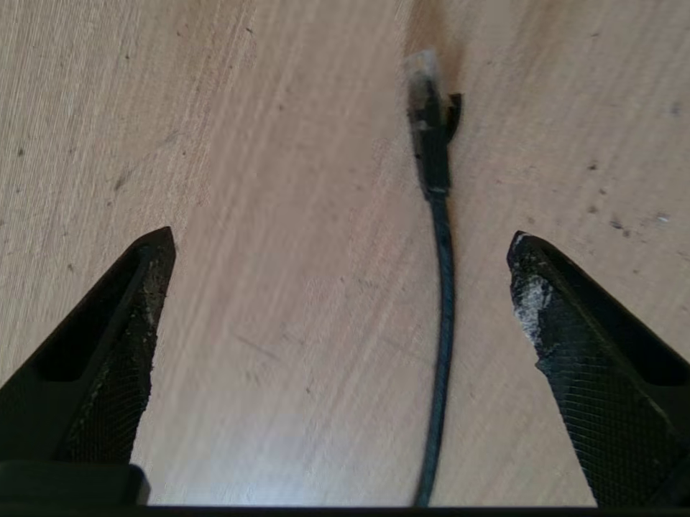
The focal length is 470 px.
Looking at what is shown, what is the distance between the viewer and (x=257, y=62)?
0.14 metres

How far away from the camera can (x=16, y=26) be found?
0.430 feet

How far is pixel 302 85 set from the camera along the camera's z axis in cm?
14.2

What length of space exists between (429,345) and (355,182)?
0.206 feet

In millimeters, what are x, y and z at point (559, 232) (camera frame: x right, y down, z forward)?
(69, -8, 158)

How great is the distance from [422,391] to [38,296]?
142mm

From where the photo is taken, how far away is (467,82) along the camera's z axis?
0.14 m

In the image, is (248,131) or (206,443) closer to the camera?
(248,131)

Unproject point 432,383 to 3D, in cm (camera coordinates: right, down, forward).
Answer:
(3.1, 4.5, 17.2)

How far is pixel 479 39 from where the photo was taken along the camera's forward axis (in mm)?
140

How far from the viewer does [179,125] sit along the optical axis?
14.3 cm

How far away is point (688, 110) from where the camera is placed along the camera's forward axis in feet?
0.49

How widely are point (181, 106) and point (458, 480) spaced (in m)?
0.17

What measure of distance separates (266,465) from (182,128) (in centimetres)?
13.0

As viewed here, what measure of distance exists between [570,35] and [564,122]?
0.02 meters

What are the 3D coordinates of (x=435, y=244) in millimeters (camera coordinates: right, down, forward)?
(29, -4, 157)

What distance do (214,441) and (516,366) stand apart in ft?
0.38

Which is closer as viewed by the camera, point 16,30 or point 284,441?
point 16,30

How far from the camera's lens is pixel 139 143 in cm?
14.4

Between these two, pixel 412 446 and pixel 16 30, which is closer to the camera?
pixel 16 30

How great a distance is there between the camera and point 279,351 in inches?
6.61
